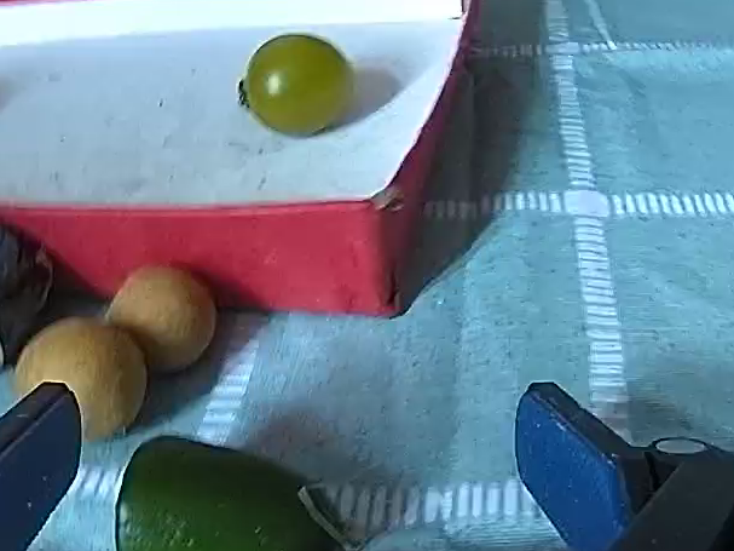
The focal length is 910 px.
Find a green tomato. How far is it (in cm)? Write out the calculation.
Position in the image: (296, 90)
Edges: (247, 65), (350, 103)
Apparent size = √((350 − 247)² + (103 − 65)²) = 110 px
Actual size ≈ 3.5 cm
Distance from the camera = focal length × actual size / apparent size = 910 × 3.5 / 110 = 29.0 cm
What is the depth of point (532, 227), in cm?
24.2
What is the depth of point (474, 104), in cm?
30.6
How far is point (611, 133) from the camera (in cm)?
27.7
